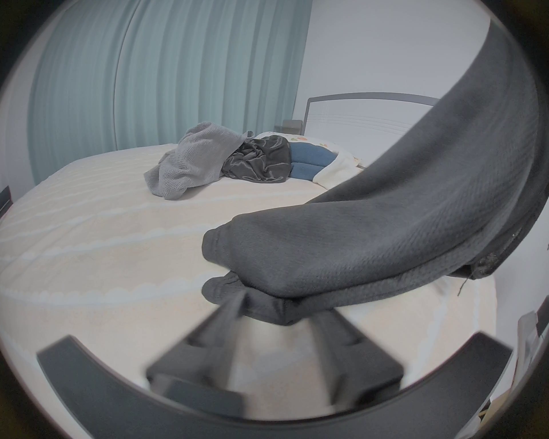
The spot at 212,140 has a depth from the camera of 261mm.
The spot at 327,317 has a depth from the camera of 68mm.
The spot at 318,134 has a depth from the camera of 993mm.
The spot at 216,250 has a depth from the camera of 121mm.
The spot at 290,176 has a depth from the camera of 396mm.
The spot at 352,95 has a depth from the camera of 664mm.
